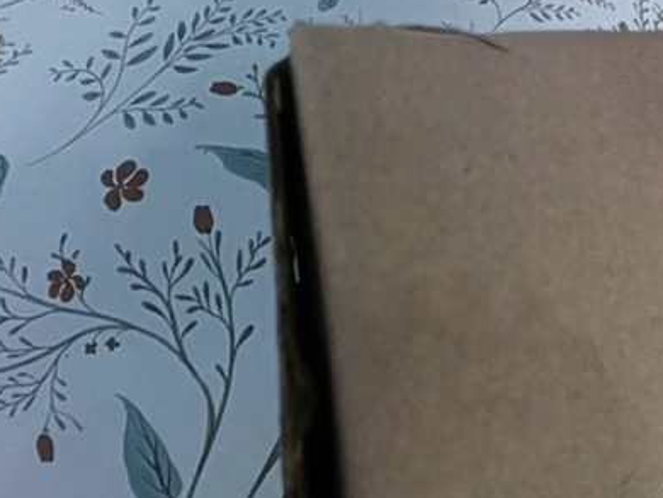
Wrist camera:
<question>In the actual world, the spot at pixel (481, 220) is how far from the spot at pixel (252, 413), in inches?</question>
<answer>4.7 inches</answer>
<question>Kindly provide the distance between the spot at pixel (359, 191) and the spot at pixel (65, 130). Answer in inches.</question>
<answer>6.5 inches</answer>
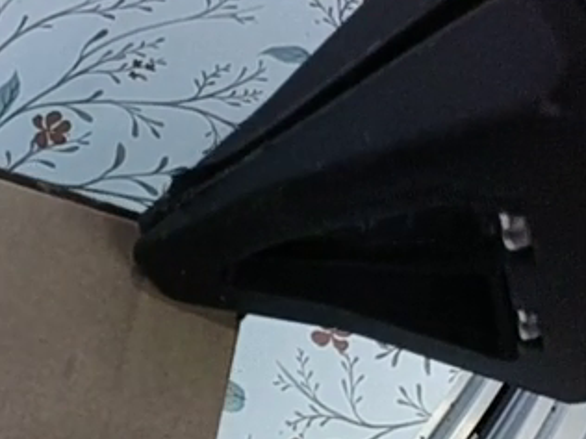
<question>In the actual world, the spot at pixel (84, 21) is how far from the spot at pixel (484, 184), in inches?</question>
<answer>8.6 inches</answer>
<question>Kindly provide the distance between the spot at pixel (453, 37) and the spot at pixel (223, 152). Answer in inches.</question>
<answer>1.6 inches</answer>
